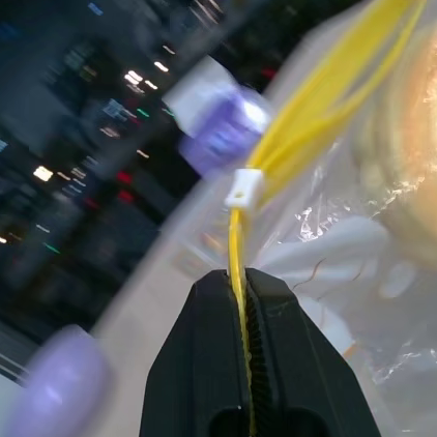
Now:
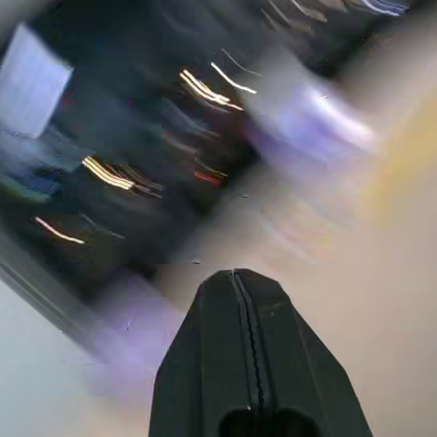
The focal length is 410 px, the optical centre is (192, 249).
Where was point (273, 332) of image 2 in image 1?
on the gripper
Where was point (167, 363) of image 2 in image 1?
on the gripper
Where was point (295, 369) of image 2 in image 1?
on the gripper
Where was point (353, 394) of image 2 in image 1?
on the gripper
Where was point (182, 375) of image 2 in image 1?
on the gripper
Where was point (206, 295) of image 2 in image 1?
on the gripper
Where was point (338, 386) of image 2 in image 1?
on the gripper
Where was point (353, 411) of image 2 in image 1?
on the gripper
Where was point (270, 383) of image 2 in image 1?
on the gripper
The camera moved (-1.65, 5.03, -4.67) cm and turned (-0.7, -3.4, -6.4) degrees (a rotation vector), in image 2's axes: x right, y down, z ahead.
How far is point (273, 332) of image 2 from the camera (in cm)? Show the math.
In image 1: it moves with the camera, so can't triangulate
Estimated depth: about 7.1 cm
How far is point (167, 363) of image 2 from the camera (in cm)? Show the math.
In image 1: it moves with the camera, so can't triangulate
Estimated depth: about 7.1 cm
